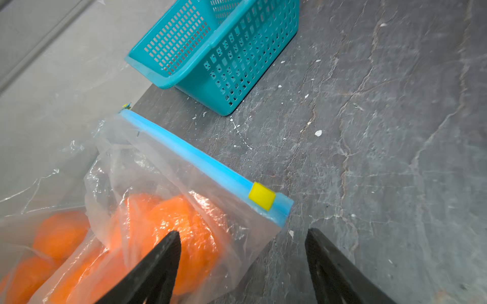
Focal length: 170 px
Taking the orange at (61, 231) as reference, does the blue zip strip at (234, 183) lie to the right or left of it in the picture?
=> right
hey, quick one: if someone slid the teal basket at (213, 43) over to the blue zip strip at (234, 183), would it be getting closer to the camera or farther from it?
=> closer
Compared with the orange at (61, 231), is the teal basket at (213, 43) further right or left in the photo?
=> right
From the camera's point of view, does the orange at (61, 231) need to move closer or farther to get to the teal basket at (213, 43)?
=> closer
